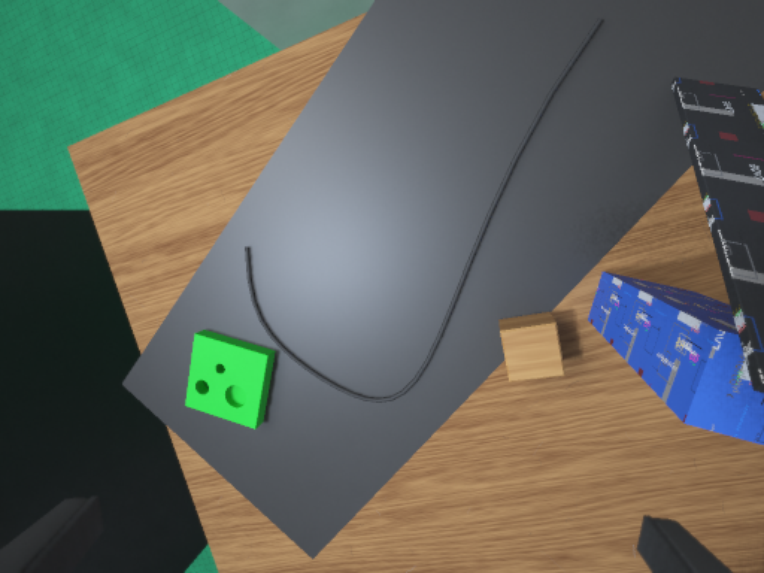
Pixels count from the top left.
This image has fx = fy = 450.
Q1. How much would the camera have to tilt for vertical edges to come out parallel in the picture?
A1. 74 degrees

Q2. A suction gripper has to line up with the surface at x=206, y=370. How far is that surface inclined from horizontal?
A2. 0 degrees

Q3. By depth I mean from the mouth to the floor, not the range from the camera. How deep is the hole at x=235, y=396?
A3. 0.3 inches

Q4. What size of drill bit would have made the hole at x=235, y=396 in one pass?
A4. 0.9 inches

